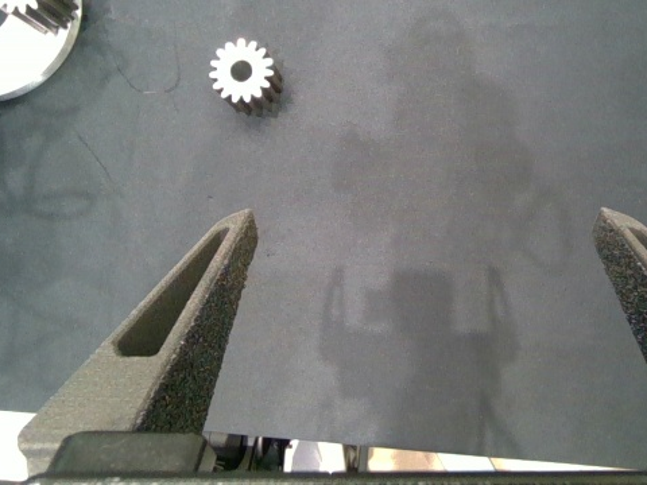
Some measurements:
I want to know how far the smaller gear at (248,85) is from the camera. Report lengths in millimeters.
Looks like 283 millimeters.
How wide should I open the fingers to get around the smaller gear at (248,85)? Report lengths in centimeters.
Just about 4.1 centimeters.
